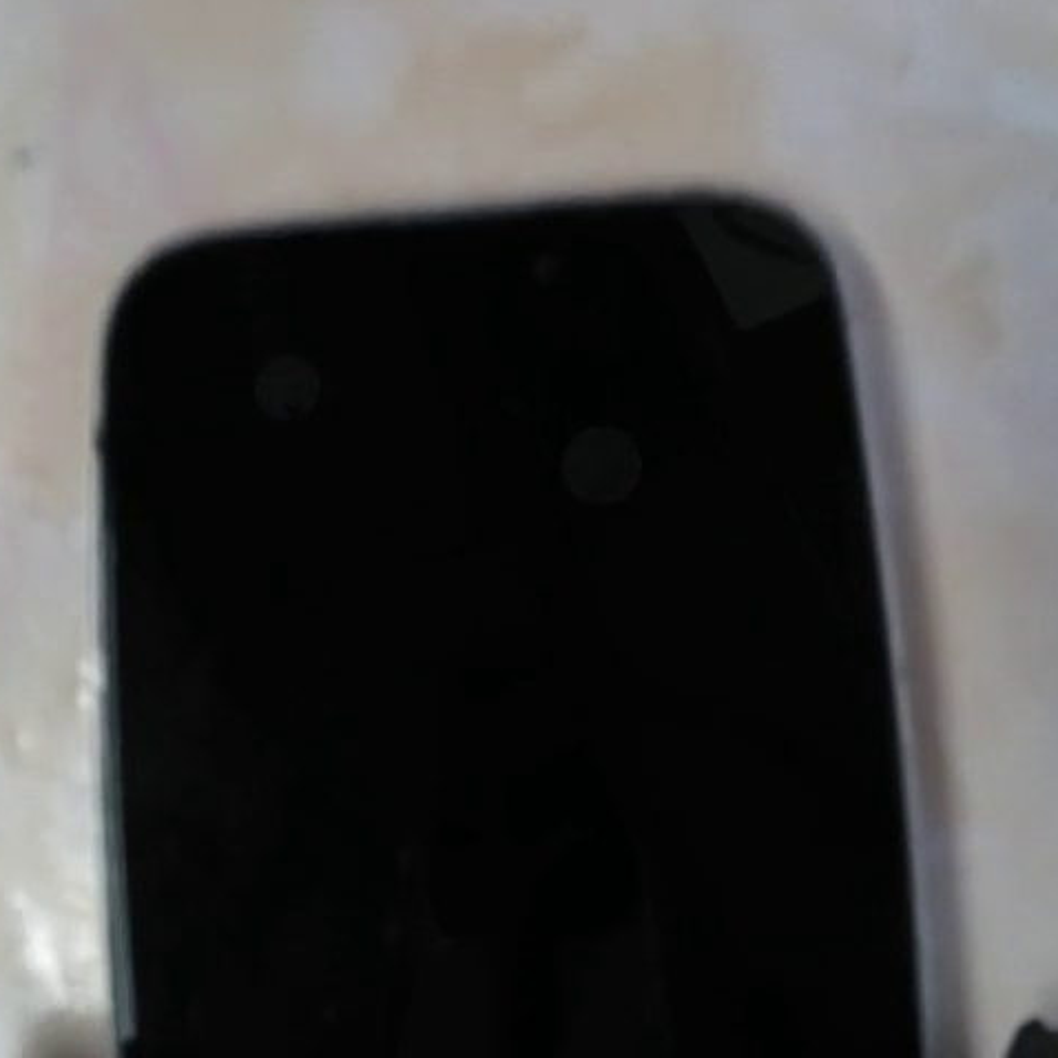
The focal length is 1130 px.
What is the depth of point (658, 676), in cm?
10.0
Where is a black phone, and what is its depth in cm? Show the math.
Pixel: (503, 738)
Endpoints: (109, 648), (881, 623)
Apparent span = sqrt((881 - 109)^2 + (648 - 623)^2) = 772 px
Actual span ≈ 7.2 cm
Depth = focal length * actual span / apparent span = 1130 * 7.2 / 772 = 10.5 cm
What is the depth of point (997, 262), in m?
0.113
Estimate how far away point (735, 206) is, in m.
0.109
